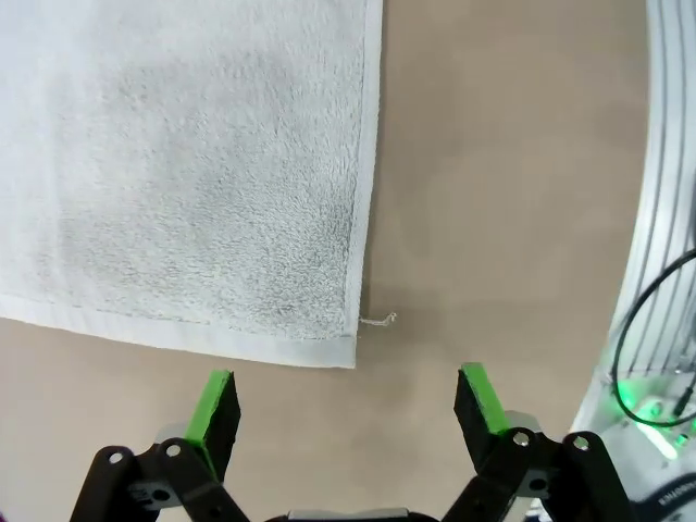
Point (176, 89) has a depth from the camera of fifteen centimetres.
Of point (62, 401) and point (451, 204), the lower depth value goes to point (451, 204).
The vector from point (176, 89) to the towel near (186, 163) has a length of three centimetres.
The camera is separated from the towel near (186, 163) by sixteen centimetres.
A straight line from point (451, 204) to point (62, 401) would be twenty-eight centimetres long.
